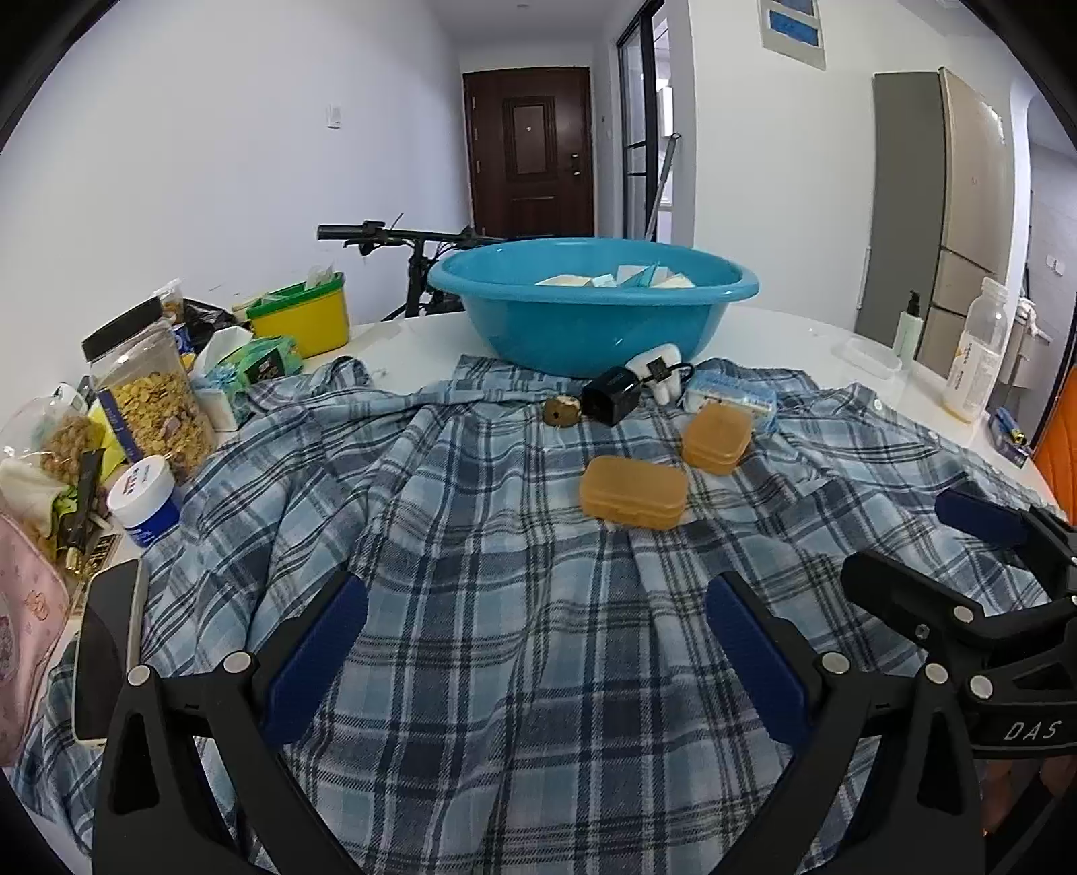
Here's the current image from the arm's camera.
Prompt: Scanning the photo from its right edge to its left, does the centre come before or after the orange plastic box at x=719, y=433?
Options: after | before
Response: after

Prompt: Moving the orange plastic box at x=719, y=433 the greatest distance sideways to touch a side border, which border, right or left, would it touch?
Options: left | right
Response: left

